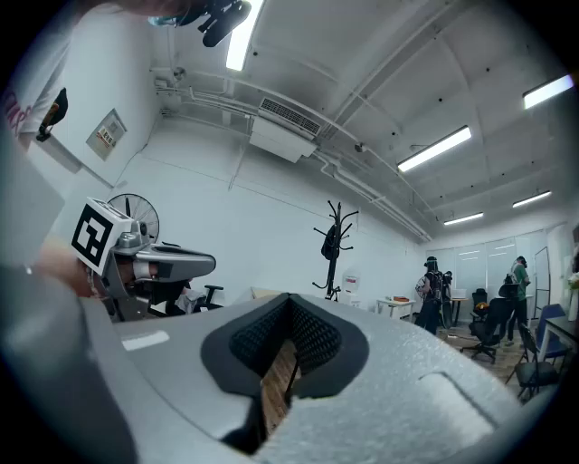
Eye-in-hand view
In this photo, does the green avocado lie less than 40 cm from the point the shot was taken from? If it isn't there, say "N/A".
N/A
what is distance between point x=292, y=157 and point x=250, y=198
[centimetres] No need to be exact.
95 cm
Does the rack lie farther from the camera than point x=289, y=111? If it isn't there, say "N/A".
No
